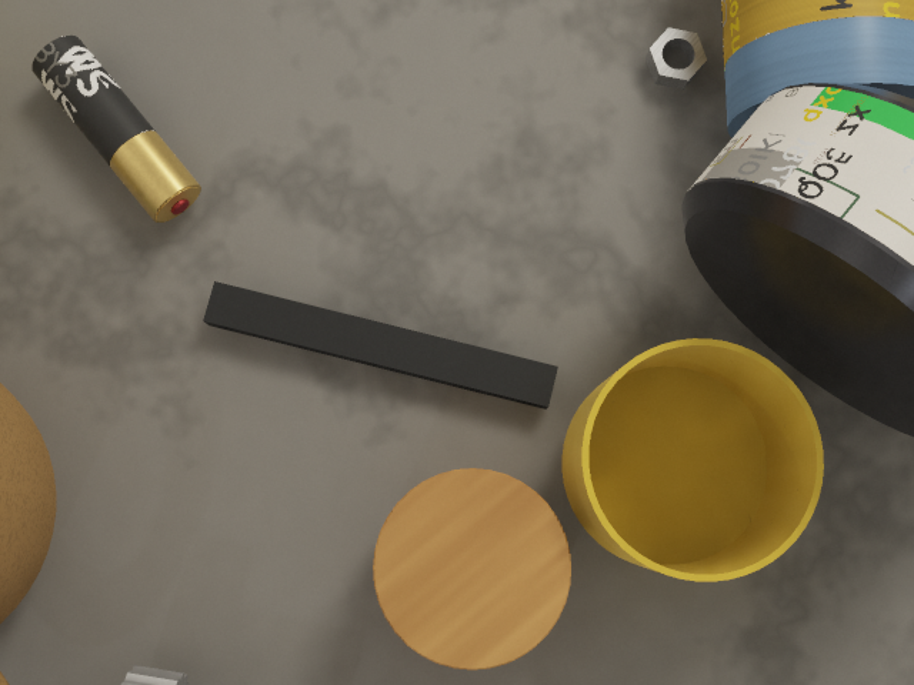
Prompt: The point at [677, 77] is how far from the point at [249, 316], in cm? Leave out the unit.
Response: 12

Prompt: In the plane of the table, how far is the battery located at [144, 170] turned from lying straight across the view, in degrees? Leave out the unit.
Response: 50

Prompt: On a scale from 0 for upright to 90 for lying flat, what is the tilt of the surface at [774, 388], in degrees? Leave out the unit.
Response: 0

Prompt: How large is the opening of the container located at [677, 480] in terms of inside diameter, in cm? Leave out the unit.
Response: 5

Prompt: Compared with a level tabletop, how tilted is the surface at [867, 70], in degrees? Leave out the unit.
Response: 2

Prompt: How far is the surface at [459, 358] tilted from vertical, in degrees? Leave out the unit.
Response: 90

